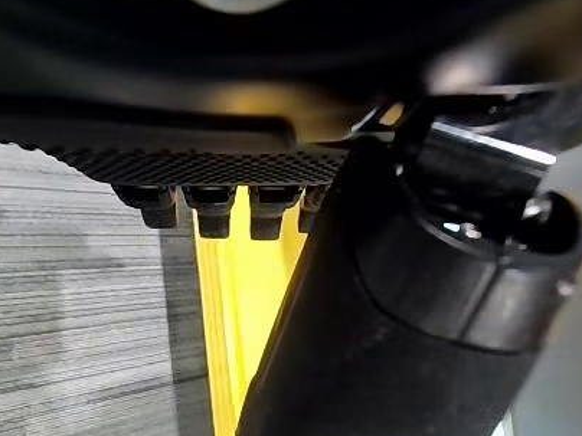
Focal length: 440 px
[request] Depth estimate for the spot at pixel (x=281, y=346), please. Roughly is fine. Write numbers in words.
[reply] three inches
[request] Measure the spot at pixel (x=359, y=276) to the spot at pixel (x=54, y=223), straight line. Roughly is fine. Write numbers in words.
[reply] twenty-three inches
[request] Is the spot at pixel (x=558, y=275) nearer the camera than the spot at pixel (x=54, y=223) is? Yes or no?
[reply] yes
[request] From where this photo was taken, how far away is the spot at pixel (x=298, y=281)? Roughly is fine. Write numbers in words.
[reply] three inches
